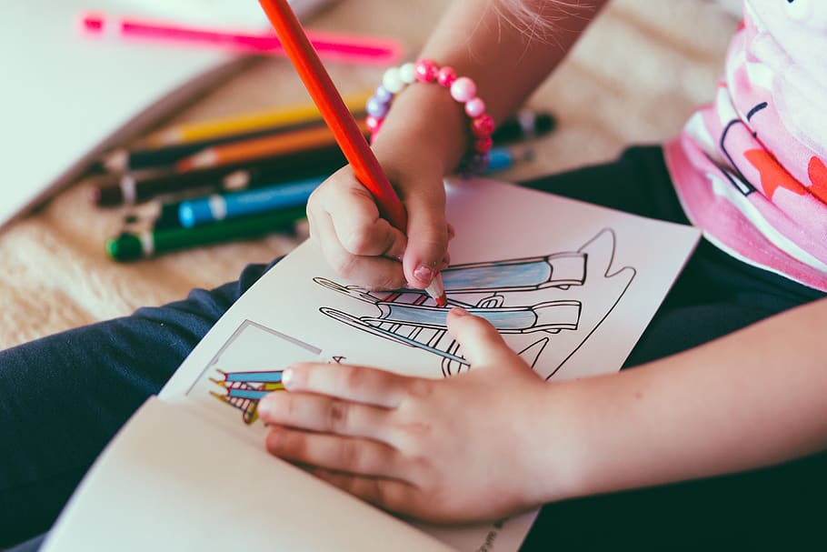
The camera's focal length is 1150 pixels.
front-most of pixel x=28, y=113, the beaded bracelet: The beaded bracelet.
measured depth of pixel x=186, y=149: 53 cm.
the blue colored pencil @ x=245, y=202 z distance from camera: 51 cm.
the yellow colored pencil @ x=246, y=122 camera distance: 55 cm.
